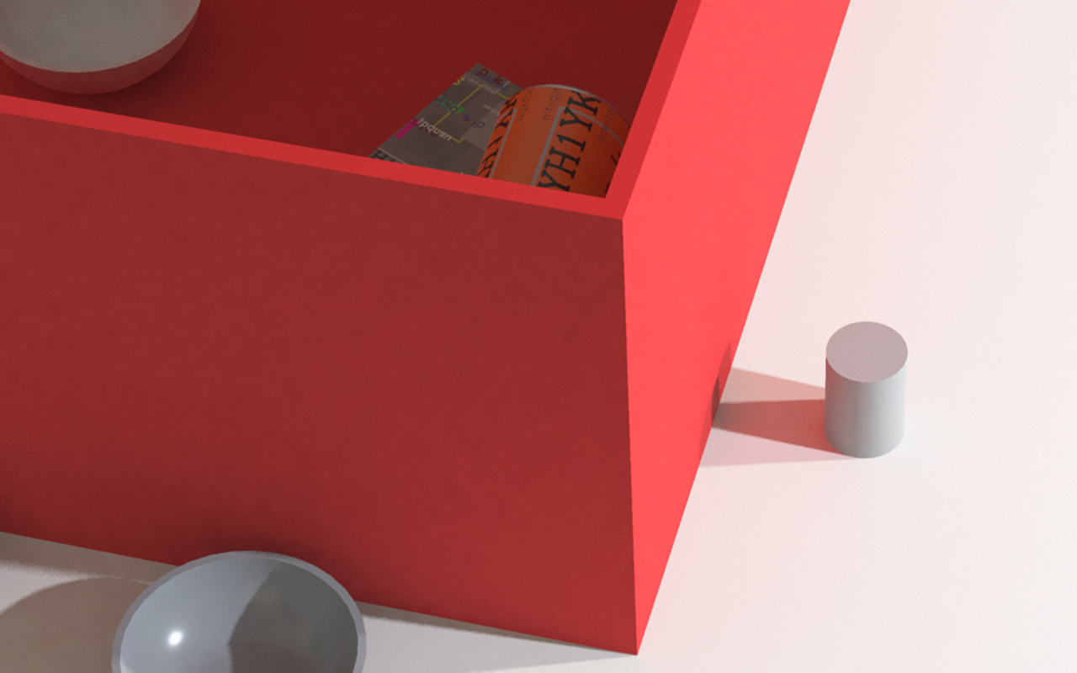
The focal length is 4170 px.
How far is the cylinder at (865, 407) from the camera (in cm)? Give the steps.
Actual size ~ 5.0 cm
Opposite edges: (864, 458), (867, 321)
Size in pixels = sqrt((867 - 864)**2 + (458 - 321)**2) = 137 px
Distance from the camera = focal length * actual size / size in pixels = 4170 * 5.0 / 137 = 152.2 cm
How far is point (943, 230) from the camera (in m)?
1.584
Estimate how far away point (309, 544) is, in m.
1.458
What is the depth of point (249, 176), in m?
1.323
